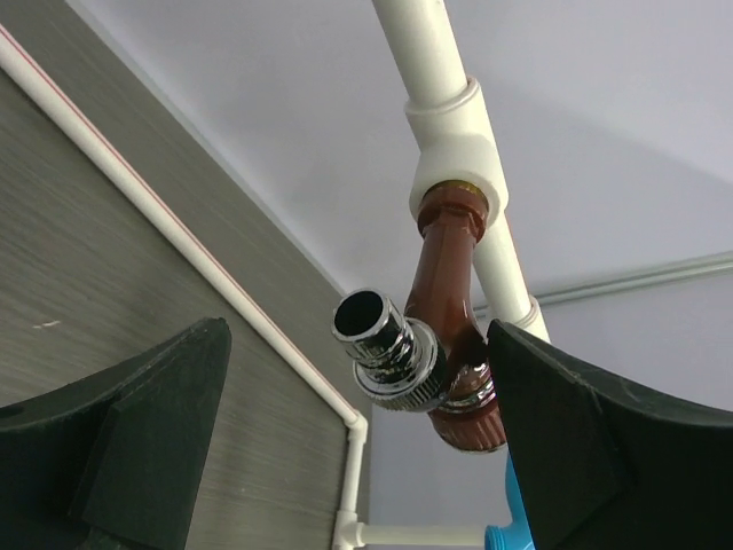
Prompt: Determine whether the gripper is lined up with the copper faucet at column 449, row 288 to a tolerance of 0.01 m. Write 1 for yes and 0 for no.
Response: 0

Prompt: Give me the depth of the copper faucet at column 449, row 288. (in meters)
Response: 0.154

